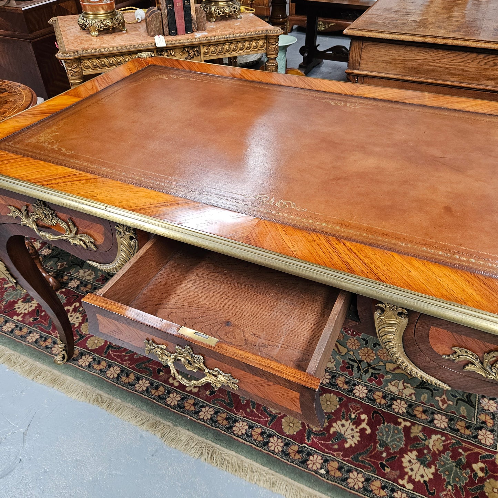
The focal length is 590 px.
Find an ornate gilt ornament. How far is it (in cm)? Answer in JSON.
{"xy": [191, 366], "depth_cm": 109.4}
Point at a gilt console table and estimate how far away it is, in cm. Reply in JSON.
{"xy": [178, 46], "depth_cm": 217.4}
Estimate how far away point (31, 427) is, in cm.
147.6
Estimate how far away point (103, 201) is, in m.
1.149
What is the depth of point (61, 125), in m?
1.395
